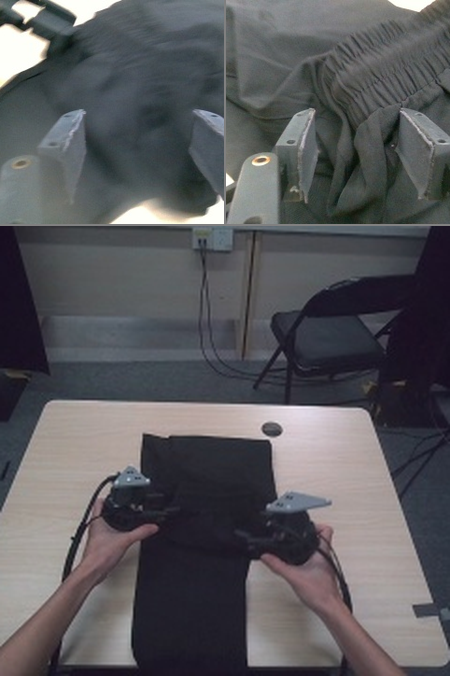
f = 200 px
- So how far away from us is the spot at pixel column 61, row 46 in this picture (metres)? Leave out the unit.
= 0.200
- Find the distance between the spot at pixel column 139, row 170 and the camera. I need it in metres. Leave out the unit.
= 0.182
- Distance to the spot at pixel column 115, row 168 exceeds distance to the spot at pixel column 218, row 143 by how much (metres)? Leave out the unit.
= 0.113
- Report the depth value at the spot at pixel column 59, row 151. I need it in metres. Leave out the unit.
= 0.067
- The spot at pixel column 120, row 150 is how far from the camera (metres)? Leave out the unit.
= 0.189
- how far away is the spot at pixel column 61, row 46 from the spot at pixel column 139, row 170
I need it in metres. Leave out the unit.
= 0.139
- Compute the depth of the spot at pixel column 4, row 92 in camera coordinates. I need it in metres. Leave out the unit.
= 0.250
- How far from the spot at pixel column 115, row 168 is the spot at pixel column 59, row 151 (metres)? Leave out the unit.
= 0.130
